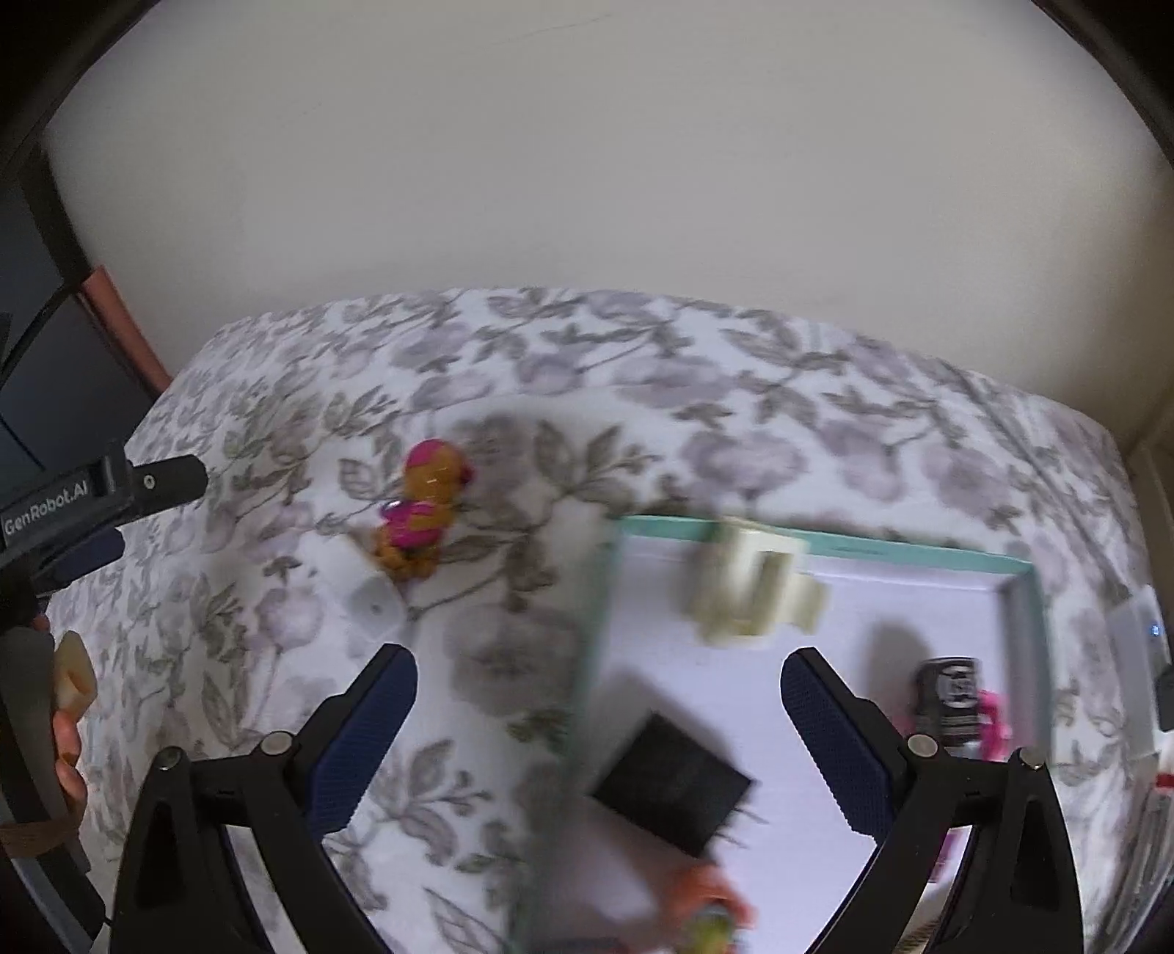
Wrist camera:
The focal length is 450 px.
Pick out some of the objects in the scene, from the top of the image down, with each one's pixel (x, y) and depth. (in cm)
1. orange toy figurine: [408, 541]; 22.5 cm
2. cream plastic part: [752, 582]; 17.9 cm
3. white plastic device: [367, 595]; 19.4 cm
4. small black canister: [946, 709]; 12.1 cm
5. black square object: [665, 783]; 14.1 cm

